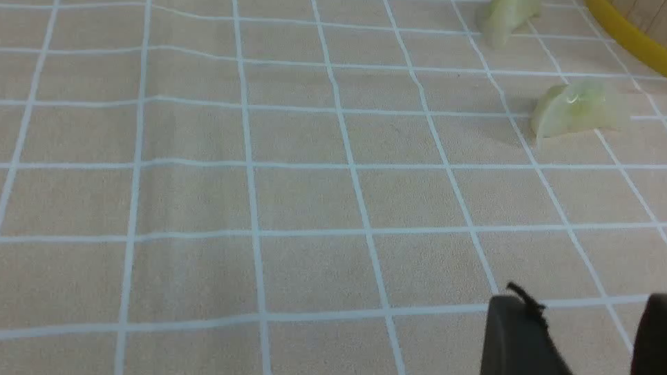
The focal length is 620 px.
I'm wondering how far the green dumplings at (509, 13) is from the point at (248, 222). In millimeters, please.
260 mm or so.
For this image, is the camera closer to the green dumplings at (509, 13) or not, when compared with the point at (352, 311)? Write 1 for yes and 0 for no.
0
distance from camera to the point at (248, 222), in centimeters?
Somewhere near 25.8 cm.
